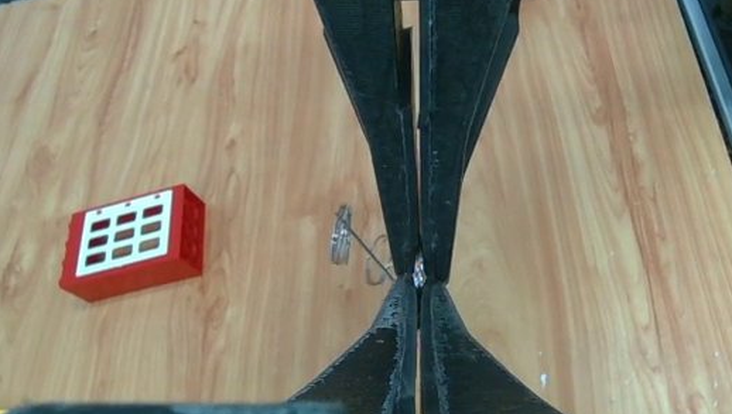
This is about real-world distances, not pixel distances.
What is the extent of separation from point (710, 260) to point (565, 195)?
9.9 centimetres

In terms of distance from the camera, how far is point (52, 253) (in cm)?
52.4

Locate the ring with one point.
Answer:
[346,242]

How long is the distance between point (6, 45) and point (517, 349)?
0.64 m

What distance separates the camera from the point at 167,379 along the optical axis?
0.43 meters

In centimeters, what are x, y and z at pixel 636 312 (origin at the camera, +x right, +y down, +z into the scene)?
(16.2, 6.4, 35.0)

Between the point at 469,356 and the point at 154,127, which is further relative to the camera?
the point at 154,127

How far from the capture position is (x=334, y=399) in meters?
0.08

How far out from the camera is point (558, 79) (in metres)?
0.45

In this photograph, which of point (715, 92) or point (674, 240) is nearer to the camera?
point (674, 240)

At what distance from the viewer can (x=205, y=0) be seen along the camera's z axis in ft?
2.08

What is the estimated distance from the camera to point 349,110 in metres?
0.50

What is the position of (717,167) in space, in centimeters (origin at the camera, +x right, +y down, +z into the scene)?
(22.9, -2.6, 37.8)

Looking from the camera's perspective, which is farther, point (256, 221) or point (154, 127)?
point (154, 127)

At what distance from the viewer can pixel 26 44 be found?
69.3 centimetres

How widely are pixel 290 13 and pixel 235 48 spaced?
0.06 m

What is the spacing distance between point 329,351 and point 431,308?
11.54 inches

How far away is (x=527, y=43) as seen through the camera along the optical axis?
0.48 meters
